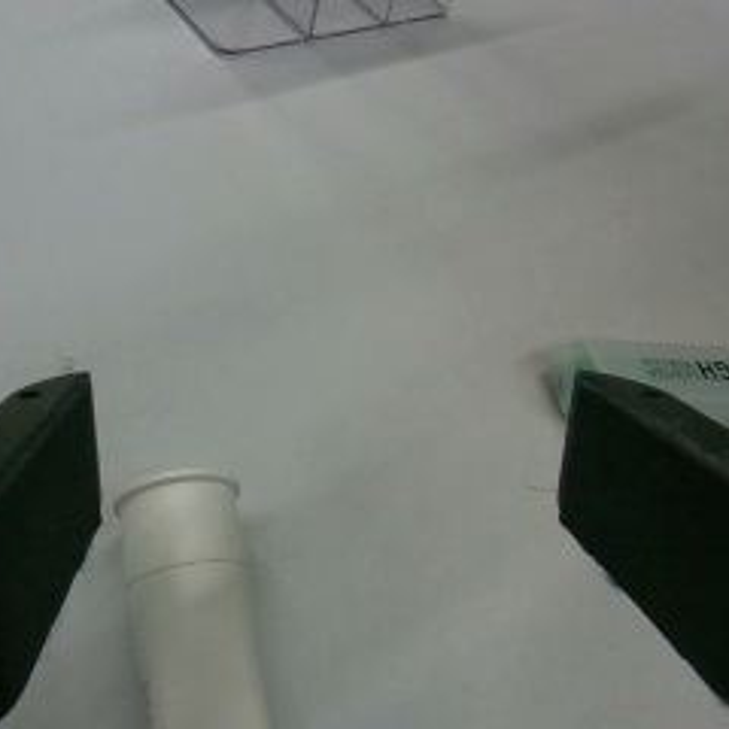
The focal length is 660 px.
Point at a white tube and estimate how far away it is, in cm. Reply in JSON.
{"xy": [192, 584], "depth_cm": 12.0}
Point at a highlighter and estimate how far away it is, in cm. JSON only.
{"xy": [727, 381], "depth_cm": 18.1}
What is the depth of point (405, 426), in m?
0.173
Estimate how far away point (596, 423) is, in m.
0.090
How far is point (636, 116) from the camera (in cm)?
28.8
